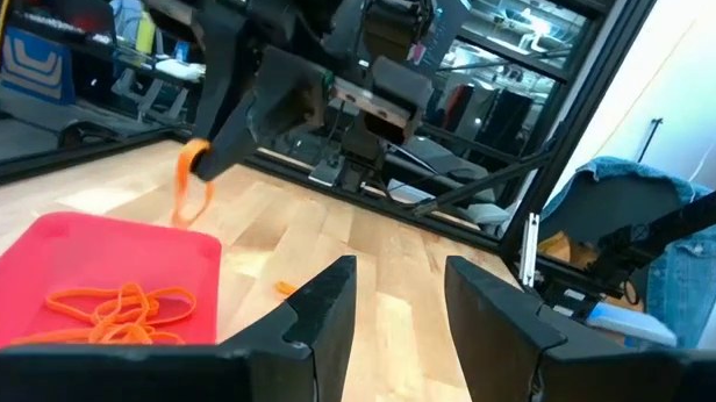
Query: Looking at this photo, what's the depth of the surface at 339,23 in cm?
Result: 21.6
Query: For the surface at 324,303 and the surface at 112,114, whose distance to the camera is larger?
Result: surface at 112,114
Query: What's the depth of the surface at 638,188 in this frame in cm?
Result: 109.4
Query: Checking: how far is the surface at 48,279 from my camera right now in cm?
Result: 29.1
